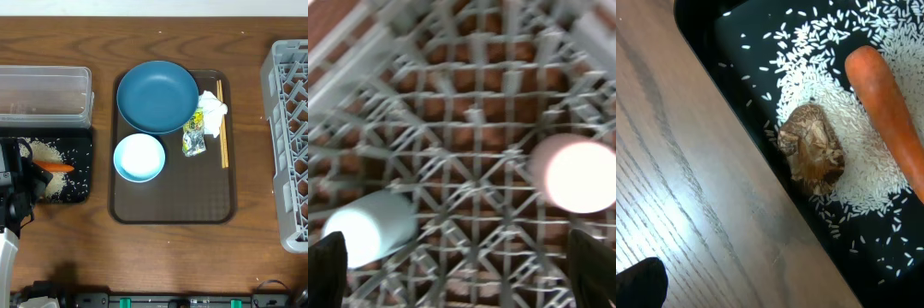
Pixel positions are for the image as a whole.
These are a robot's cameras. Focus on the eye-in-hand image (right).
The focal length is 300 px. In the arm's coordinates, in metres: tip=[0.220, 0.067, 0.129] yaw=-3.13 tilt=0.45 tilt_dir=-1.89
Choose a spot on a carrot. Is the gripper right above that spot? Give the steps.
Carrot: pixel (894, 129)
Spot straight below the gripper: (778, 203)
Error right in the picture ≈ 0.081 m
Error up in the picture ≈ 0.057 m
Picture right, in the arm's axes = (cos(yaw), sin(yaw)) = (cos(-3.13), sin(-3.13)) = (-1.000, -0.012)
Picture up, in the arm's axes = (-sin(yaw), cos(yaw)) = (0.012, -1.000)
Move = error right · picture right + error up · picture up = 0.081 · (-1.000, -0.012) + 0.057 · (0.012, -1.000) = (-0.080, -0.058) m
New position = tip + move = (0.220, 0.067) + (-0.080, -0.058) = (0.140, 0.009) m
Length of the move = √((-0.080)² + (-0.058)²) = 0.099 m
Lined up (within 0.02 m)? 0.099 ≥ 0.02, so no
